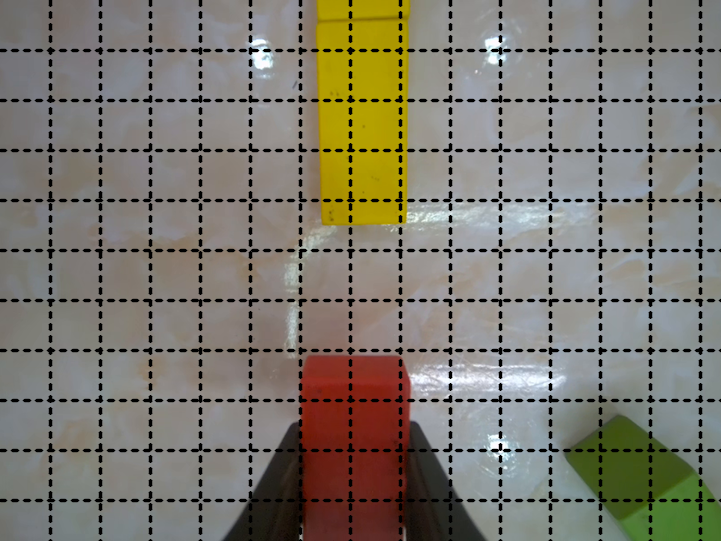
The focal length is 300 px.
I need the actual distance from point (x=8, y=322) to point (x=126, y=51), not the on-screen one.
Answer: 116 millimetres or so.
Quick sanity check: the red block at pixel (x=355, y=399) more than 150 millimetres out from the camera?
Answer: Nope.
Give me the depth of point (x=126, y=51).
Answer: That's 109 millimetres.
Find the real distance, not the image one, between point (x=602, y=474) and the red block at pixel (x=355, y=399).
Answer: It comes to 114 millimetres.
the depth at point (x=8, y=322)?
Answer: Roughly 125 millimetres.
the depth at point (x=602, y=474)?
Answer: I'd estimate 122 millimetres.
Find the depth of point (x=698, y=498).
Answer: Around 108 millimetres.
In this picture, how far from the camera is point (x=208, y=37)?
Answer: That's 108 millimetres.
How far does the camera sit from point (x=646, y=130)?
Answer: Estimated at 114 millimetres.
